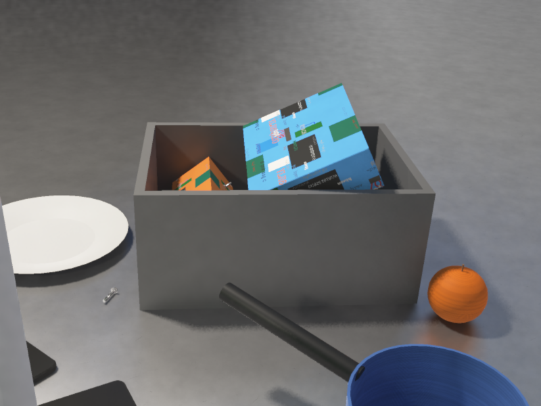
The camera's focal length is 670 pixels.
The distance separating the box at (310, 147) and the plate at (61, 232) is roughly 43.7 cm.
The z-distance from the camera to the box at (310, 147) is 88.3 cm.
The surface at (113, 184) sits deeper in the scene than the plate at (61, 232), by 17.4 cm.
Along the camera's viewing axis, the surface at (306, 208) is 84.1 cm out.
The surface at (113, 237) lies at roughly 102.6 cm from the camera.
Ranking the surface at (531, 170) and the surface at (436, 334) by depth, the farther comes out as the surface at (531, 170).
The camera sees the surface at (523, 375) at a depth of 80.0 cm.
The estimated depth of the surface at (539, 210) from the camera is 120.4 cm.
